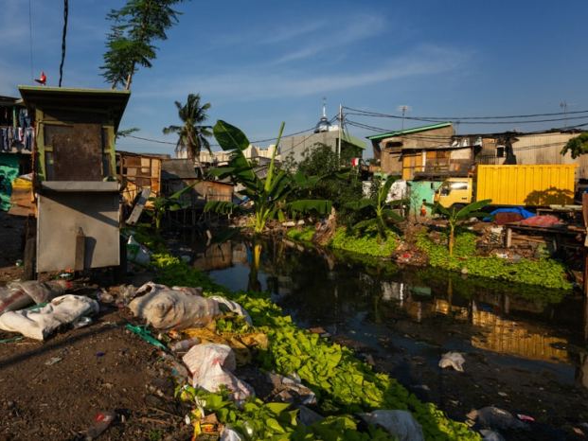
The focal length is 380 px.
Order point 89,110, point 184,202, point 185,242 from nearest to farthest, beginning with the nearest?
1. point 89,110
2. point 185,242
3. point 184,202

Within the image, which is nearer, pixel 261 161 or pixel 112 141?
pixel 112 141

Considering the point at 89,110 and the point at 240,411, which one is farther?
the point at 89,110

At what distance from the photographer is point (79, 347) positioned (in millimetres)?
3884

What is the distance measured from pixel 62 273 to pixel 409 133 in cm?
2676

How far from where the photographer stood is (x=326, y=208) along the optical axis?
10.5 m

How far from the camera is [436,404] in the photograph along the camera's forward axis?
5.21 m

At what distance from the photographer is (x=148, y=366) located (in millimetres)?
3684

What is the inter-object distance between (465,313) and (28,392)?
9272 millimetres

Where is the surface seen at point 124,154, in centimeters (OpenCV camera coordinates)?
(-992, -385, 2209)

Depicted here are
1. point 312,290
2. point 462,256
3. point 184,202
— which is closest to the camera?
point 312,290

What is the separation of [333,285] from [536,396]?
22.9 ft

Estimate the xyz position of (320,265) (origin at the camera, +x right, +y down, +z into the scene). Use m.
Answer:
(1.08, 1.84, 15.64)

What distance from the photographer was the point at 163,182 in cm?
2601

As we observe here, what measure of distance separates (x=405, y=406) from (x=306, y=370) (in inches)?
48.1

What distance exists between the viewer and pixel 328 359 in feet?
17.1

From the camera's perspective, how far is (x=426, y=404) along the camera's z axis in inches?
186

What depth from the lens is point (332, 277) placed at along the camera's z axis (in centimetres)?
1335

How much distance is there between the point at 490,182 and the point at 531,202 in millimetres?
2183

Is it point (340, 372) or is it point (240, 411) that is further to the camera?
point (340, 372)

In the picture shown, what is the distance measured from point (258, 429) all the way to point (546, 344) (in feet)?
24.2

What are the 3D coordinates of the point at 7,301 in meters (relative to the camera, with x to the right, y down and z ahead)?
(-3.40, 0.96, 4.44)

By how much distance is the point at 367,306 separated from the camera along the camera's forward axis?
32.8 ft
